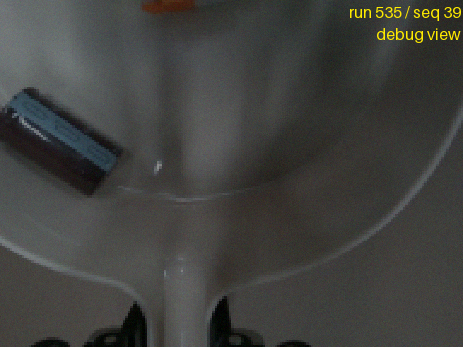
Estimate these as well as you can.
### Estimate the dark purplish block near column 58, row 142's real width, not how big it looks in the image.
3.0 cm.

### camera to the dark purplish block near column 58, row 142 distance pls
15.7 cm.

